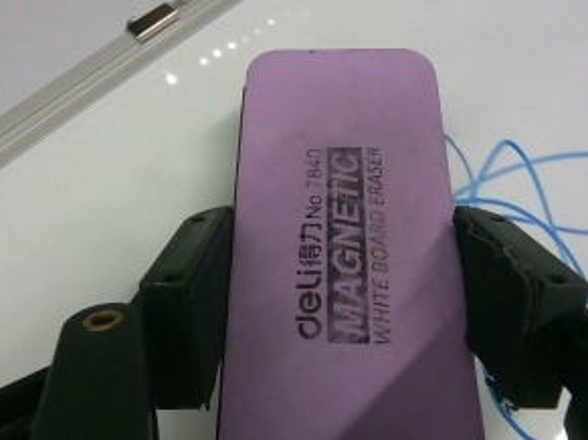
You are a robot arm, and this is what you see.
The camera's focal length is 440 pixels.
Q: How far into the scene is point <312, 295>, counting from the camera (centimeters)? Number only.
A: 8.3
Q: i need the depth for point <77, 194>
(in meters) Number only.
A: 0.139
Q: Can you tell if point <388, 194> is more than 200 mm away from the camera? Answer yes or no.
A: no
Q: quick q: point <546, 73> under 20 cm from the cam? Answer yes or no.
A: yes
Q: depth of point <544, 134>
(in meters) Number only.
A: 0.139
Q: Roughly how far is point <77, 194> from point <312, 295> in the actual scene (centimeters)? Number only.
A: 9.3
